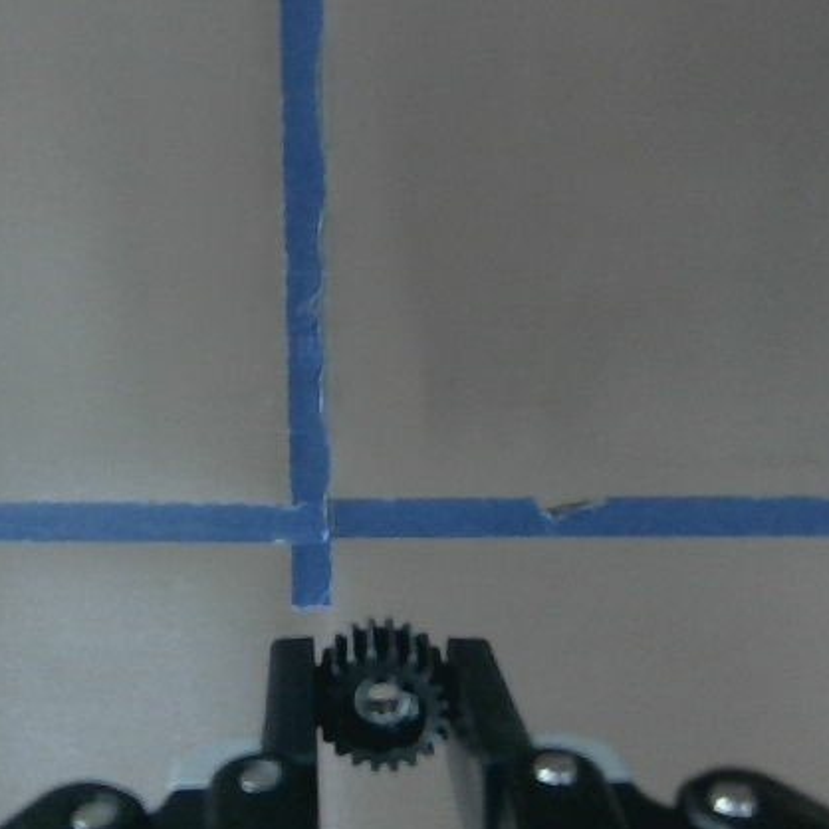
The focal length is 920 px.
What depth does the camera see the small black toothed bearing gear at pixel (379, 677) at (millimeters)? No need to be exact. roughly 150 mm
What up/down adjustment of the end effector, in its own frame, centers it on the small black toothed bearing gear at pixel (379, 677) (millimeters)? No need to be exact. 8 mm up
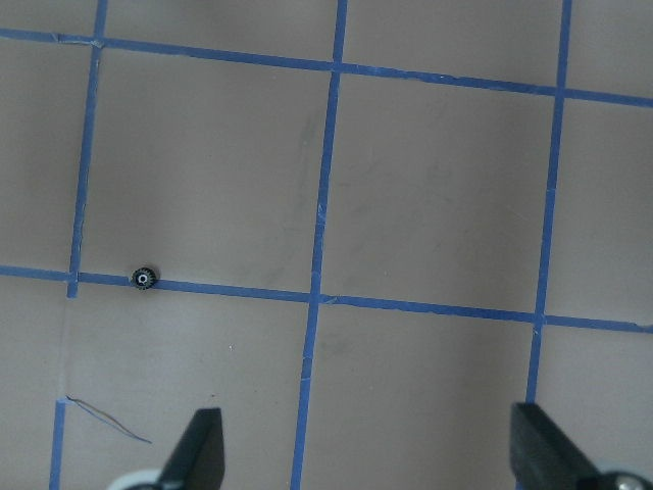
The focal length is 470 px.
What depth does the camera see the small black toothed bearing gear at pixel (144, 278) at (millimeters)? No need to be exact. roughly 480 mm
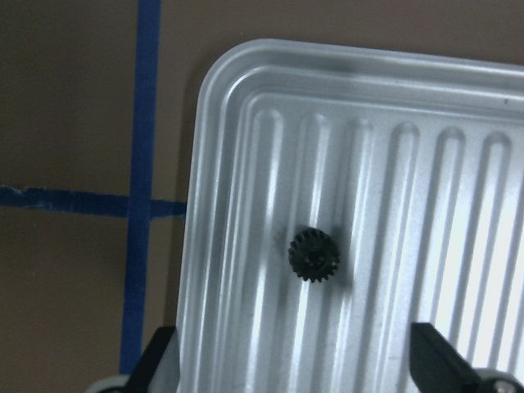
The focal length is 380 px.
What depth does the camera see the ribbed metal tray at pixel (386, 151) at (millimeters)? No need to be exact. roughly 168 mm
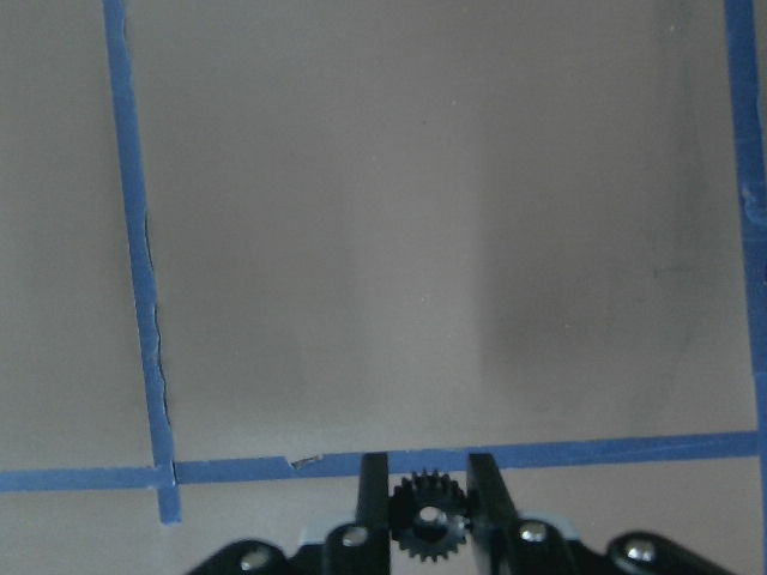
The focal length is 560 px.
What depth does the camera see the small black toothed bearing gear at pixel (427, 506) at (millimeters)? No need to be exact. roughly 145 mm
